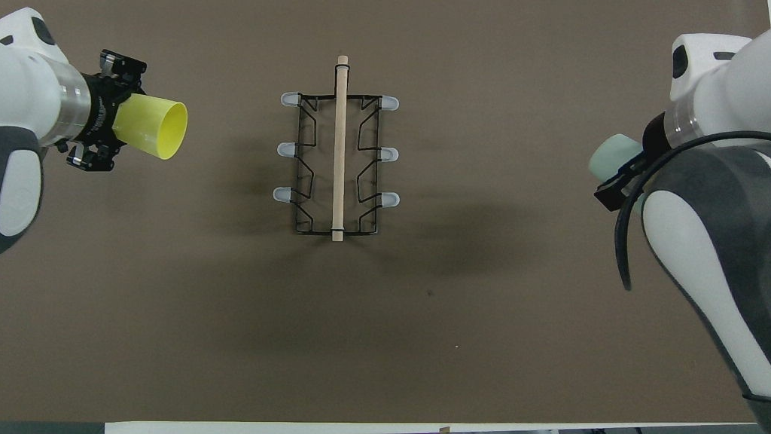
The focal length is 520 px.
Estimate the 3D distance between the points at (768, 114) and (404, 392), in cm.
63.1
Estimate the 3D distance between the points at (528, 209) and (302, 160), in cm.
38.2
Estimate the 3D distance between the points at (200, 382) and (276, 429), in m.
0.141
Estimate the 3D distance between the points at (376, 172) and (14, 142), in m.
0.550
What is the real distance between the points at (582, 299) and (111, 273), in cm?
76.5
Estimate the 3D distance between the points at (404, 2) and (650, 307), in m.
0.645
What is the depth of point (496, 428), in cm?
81.2
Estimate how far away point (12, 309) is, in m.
0.829
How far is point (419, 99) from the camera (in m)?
0.872
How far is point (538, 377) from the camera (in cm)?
81.7
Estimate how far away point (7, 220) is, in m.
0.409
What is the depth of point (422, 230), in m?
0.846
